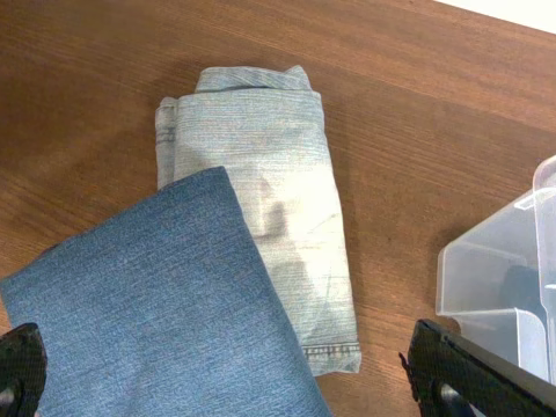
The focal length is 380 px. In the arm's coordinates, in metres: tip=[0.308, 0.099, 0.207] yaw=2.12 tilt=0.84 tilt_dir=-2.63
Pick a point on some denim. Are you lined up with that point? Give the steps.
Denim: at (148, 297)
Where the gripper would land if lowered straight down: (216, 354)
Offset right in the image ≈ -0.043 m
Offset up in the image ≈ 0.032 m
Image right, in the arm's axes = (cos(yaw), sin(yaw)) = (cos(2.12), sin(2.12)) = (-0.522, 0.853)
Image up, in the arm's axes = (-sin(yaw), cos(yaw)) = (-0.853, -0.522)
Move = offset right · image right + offset up · image up = -0.043 · (-0.522, 0.853) + 0.032 · (-0.853, -0.522) = (-0.005, -0.053) m
Target = tip + move = (0.308, 0.099) + (-0.005, -0.053) = (0.303, 0.046) m
Distance to move = √((-0.005)² + (-0.053)²) = 0.053 m
Lined up (within 0.02 m)? 0.053 ≥ 0.02, so no
